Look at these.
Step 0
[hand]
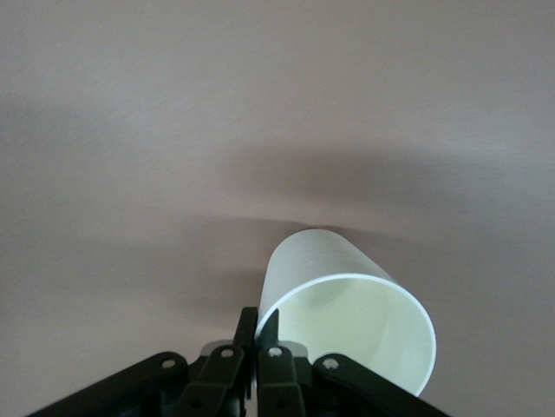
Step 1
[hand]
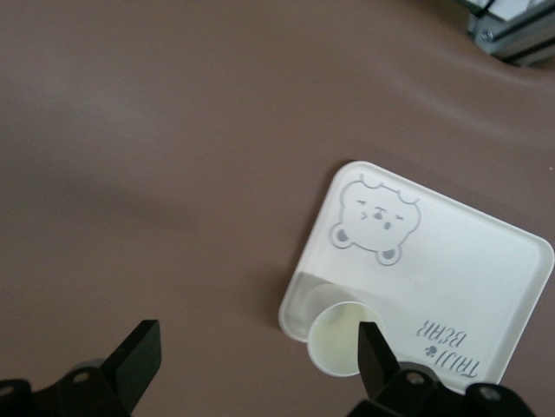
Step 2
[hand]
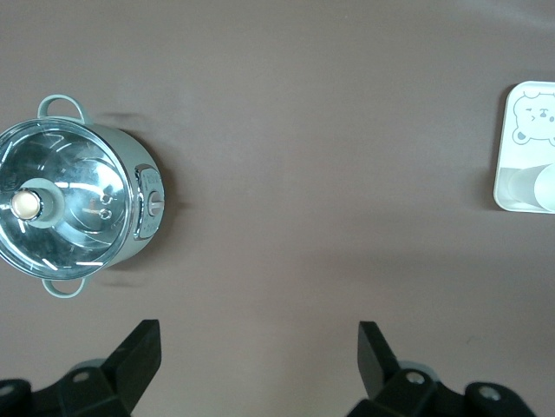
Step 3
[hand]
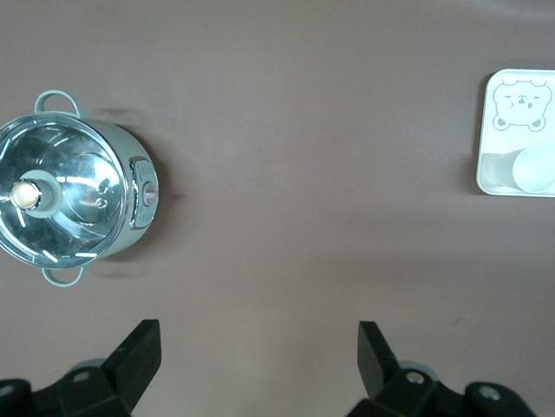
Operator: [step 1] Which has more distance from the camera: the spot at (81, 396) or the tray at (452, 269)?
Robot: the tray at (452, 269)
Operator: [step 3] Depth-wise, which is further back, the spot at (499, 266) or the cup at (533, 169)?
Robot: the spot at (499, 266)
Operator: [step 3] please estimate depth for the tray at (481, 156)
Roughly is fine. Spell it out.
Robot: sixty-one centimetres
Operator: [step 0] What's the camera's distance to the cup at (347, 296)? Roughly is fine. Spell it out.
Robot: twenty-one centimetres
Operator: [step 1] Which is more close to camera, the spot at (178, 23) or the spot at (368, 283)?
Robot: the spot at (178, 23)
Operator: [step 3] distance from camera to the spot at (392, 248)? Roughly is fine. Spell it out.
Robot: sixty-four centimetres
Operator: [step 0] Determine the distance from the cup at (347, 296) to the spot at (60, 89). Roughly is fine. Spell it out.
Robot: twenty-two centimetres
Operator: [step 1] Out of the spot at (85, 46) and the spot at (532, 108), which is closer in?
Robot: the spot at (85, 46)
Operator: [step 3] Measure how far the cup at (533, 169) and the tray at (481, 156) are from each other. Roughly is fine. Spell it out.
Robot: ten centimetres
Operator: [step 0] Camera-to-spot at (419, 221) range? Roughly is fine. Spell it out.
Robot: twenty-two centimetres
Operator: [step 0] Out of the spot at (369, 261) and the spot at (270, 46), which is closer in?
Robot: the spot at (369, 261)
